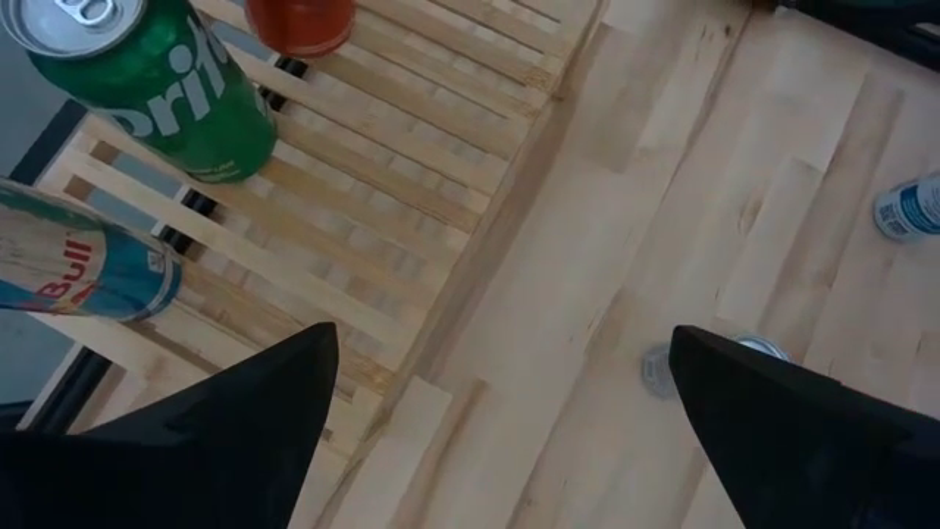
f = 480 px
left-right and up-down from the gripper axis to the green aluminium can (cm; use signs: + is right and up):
-14.4, 7.2
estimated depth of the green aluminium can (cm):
18.2
